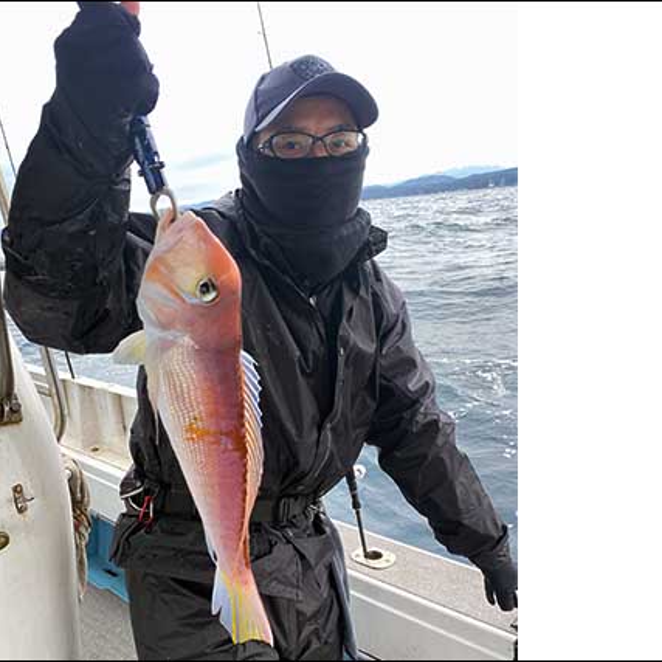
What's the overall length of the pink fish at pixel [205, 402]? (in inches) Roughly is fine.
19 inches.

What's the minimum gripper opening that fits around the black face mask at pixel [306, 211]? (in inches) Roughly is fine.
9 inches.

Is the breadth of the pink fish at pixel [205, 402] smaller than 2 inches? Return a boolean.
False

What's the straight distance from the pink fish at pixel [205, 402] over to the black face mask at pixel [306, 211]? (in inches) Roughly is fine.
15 inches.

